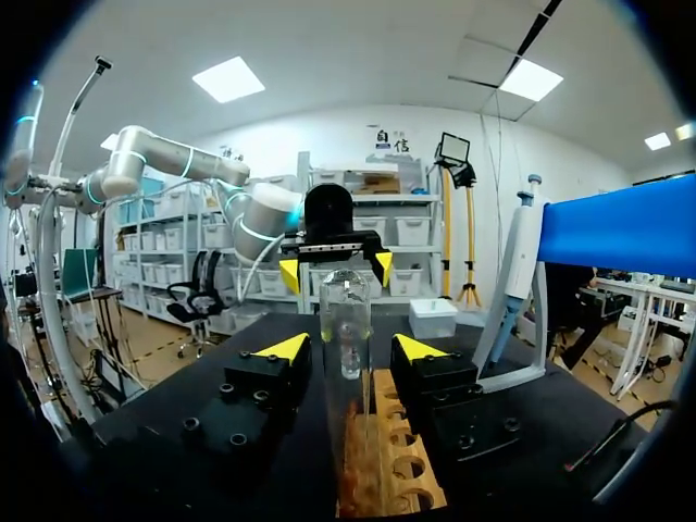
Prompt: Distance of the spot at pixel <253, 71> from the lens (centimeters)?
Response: 152.5 cm.

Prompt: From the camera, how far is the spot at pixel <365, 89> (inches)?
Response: Roughly 78.8 in from the viewpoint.

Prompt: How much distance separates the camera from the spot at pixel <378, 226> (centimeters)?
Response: 182.4 cm from the camera.

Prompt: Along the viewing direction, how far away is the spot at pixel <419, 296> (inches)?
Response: Somewhere near 72.6 in.

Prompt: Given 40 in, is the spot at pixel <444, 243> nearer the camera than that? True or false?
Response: false

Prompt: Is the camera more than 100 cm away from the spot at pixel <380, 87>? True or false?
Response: true

